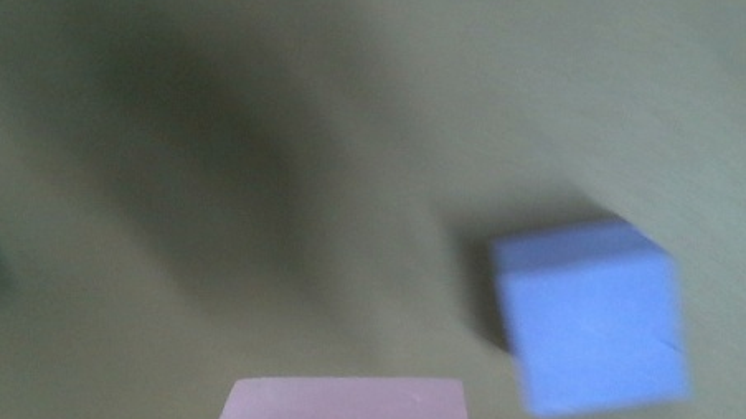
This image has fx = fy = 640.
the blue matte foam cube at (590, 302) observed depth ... 9 inches
